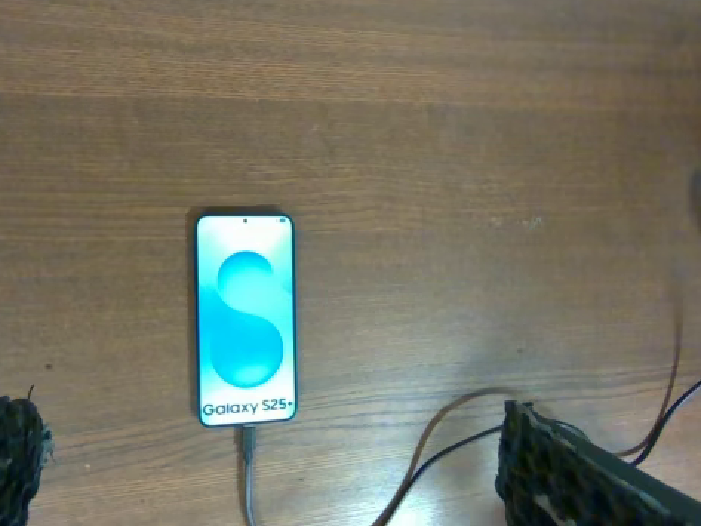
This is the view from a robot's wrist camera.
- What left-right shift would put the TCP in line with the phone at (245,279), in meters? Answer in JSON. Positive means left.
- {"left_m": 0.027}
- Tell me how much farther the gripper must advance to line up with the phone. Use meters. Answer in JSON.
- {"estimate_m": 0.248}
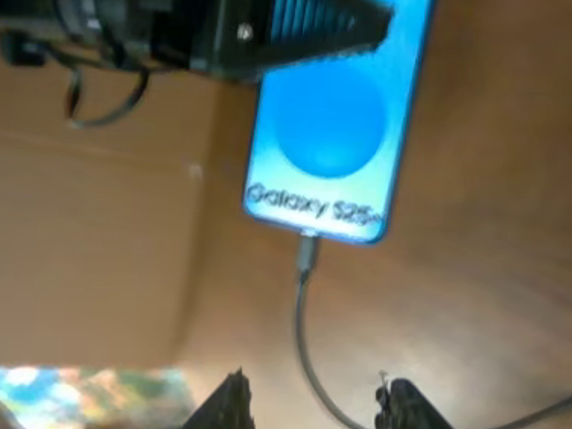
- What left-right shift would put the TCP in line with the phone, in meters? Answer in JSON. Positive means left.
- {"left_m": -0.005}
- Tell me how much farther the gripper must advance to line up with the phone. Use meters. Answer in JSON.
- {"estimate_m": 0.168}
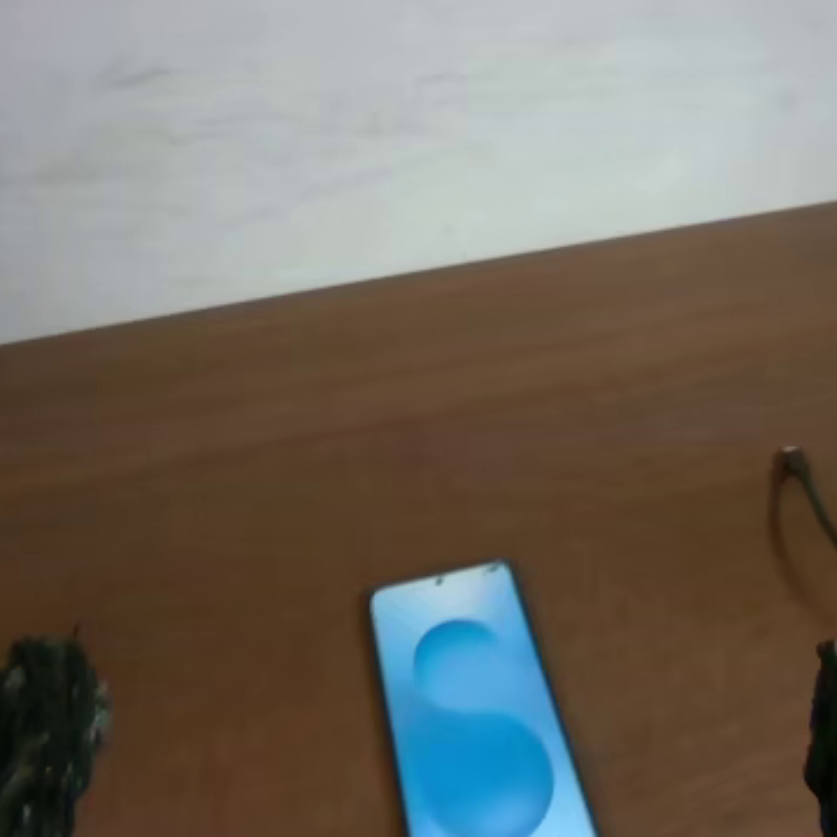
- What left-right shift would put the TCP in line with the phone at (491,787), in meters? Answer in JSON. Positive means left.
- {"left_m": -0.010}
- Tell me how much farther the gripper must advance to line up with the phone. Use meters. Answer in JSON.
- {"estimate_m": 0.149}
